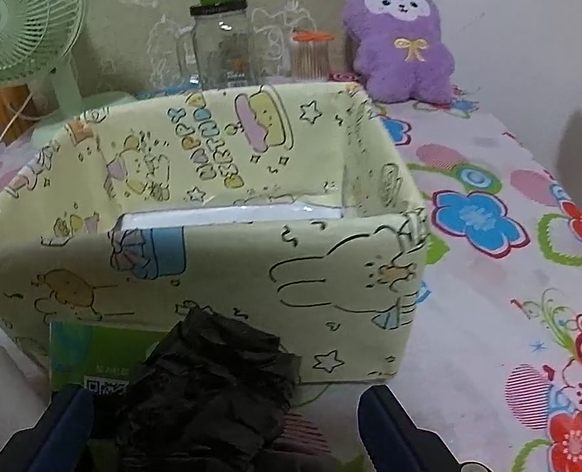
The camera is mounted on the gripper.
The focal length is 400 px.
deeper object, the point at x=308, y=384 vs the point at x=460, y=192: point at x=460, y=192
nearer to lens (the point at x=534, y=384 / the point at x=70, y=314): point at x=70, y=314
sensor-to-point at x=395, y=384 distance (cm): 18.4
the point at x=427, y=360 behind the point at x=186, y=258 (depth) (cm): 6.6
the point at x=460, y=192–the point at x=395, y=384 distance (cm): 19.3
